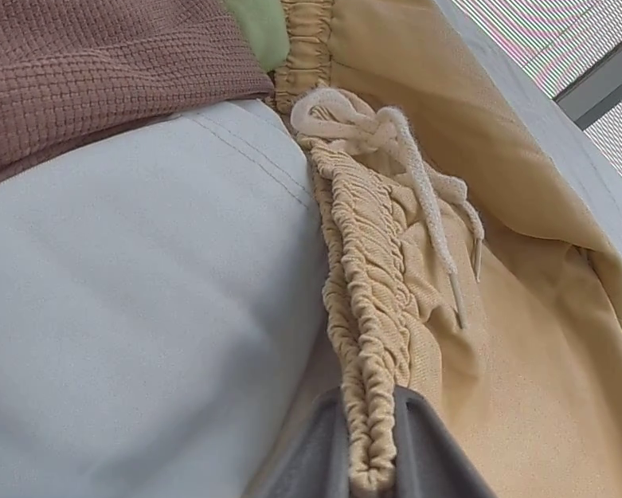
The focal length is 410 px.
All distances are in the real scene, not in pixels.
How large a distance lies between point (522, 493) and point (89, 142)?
0.674ft

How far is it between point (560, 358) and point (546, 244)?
0.238 feet

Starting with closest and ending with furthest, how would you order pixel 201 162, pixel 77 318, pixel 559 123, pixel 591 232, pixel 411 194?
pixel 77 318
pixel 201 162
pixel 411 194
pixel 591 232
pixel 559 123

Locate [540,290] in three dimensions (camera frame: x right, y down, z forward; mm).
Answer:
(148, 31, 247)

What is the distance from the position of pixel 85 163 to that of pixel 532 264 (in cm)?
25.1

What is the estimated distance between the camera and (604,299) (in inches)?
9.63

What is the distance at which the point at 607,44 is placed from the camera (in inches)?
41.87

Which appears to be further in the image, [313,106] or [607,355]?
[607,355]

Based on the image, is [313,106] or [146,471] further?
[313,106]

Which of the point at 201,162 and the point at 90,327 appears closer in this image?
the point at 90,327

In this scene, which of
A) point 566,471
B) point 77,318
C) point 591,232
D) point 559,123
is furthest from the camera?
point 559,123

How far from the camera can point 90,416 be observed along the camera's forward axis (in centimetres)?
7.5

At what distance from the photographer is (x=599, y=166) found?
951 mm

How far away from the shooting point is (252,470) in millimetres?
108

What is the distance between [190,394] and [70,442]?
1.18 inches

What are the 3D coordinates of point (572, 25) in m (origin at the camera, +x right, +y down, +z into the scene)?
(0.835, -0.700, 1.034)

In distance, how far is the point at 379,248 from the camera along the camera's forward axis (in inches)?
4.60

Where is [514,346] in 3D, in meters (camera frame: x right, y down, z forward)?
(0.107, 0.055, 0.205)

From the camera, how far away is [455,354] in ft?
0.457

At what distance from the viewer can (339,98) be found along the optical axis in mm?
157

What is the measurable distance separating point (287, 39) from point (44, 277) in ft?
0.492

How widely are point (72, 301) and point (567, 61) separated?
153.5 centimetres

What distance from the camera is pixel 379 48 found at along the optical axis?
180 mm
